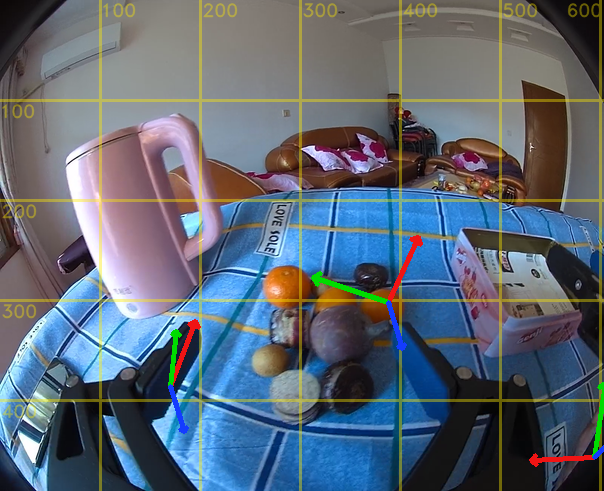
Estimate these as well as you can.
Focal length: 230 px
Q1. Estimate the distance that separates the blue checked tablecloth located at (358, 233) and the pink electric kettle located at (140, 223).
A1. ~0.259 m

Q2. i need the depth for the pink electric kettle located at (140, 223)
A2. About 0.201 m.

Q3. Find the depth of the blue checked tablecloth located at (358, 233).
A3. Around 0.288 m.

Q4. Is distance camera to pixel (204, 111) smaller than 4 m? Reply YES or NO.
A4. YES

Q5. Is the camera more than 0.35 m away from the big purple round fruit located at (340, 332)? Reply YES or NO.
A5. NO

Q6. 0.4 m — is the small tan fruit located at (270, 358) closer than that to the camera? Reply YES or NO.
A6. YES

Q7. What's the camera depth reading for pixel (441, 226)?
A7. I'd estimate 0.268 m.

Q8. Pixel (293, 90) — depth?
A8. It's roughly 2.215 m from the lens.

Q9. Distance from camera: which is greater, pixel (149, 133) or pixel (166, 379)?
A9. Pixel (149, 133) is the more distant one.

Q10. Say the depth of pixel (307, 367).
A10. Its depth is about 0.168 m.

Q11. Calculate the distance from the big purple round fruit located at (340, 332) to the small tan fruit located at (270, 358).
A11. They're about 0.056 m apart.

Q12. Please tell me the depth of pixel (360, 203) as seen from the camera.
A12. Looks like 0.311 m.

